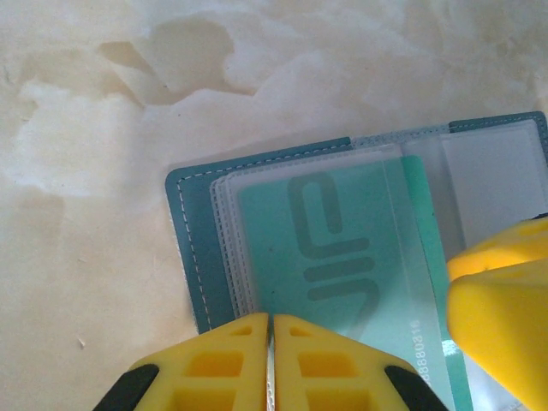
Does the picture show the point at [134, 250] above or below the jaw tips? above
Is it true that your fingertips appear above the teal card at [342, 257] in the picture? no
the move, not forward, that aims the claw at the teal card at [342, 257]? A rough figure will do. right: 2 cm, up: 2 cm
